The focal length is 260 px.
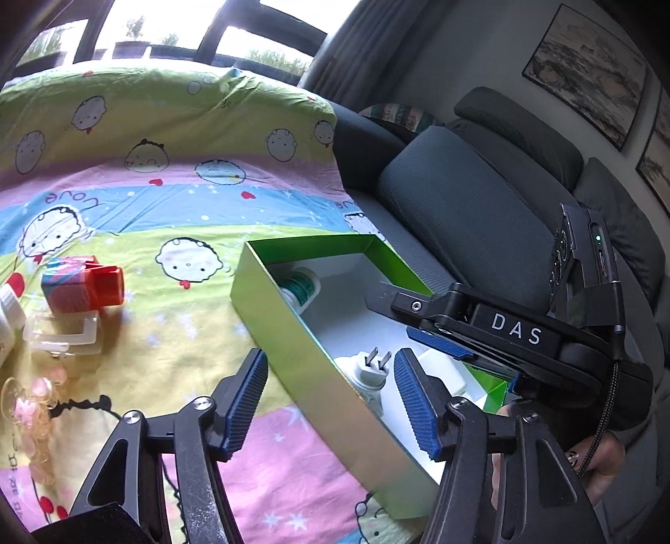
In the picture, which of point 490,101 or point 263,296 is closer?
point 263,296

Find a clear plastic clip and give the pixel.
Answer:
[62, 334]

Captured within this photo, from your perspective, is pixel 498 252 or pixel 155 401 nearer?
pixel 155 401

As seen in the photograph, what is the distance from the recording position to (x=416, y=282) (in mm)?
322

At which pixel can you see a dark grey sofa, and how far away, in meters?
[468, 218], 0.641 meters

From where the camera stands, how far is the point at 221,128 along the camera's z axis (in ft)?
1.417

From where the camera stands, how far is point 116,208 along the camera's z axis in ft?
0.813

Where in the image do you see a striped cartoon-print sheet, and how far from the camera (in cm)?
[167,201], 30.7 cm

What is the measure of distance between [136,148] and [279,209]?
1.059 ft

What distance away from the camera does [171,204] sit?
1.011 ft

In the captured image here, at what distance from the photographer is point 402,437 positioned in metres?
0.223

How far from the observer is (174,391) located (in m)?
0.165

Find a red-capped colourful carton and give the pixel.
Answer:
(79,284)

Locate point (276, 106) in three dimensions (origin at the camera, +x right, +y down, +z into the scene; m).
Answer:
(-0.128, -0.415, 0.479)

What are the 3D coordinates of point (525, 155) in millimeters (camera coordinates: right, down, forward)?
(687, -467, 639)

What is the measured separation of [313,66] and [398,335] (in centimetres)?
112.4

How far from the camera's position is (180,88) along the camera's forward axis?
1.101 feet

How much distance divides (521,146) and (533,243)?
40.0 centimetres

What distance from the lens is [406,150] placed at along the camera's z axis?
0.743 m

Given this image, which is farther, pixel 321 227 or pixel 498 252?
pixel 498 252

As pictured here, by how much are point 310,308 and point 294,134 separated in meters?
0.459
